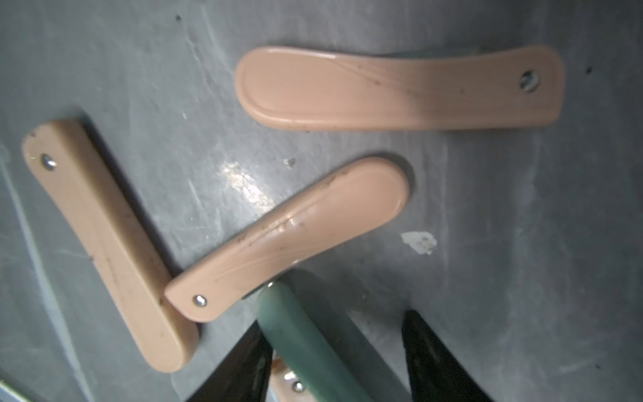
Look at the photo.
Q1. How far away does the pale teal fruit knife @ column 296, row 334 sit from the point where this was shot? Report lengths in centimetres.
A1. 7.9 centimetres.

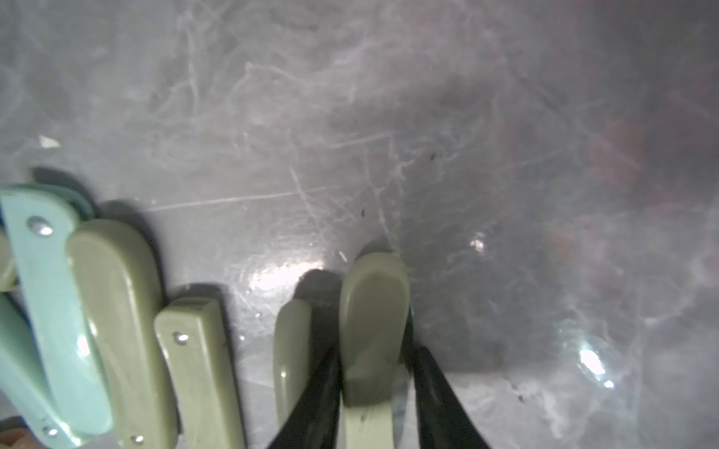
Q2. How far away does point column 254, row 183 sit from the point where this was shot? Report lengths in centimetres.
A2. 8.2 centimetres.

